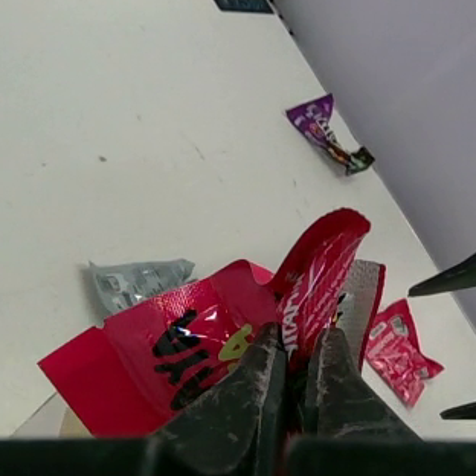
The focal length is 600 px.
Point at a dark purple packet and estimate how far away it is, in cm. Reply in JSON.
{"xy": [328, 136], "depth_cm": 75.6}
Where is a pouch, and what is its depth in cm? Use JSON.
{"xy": [179, 344], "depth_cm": 14.2}
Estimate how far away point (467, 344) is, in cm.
79.8
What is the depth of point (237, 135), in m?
0.686
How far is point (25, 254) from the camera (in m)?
0.464
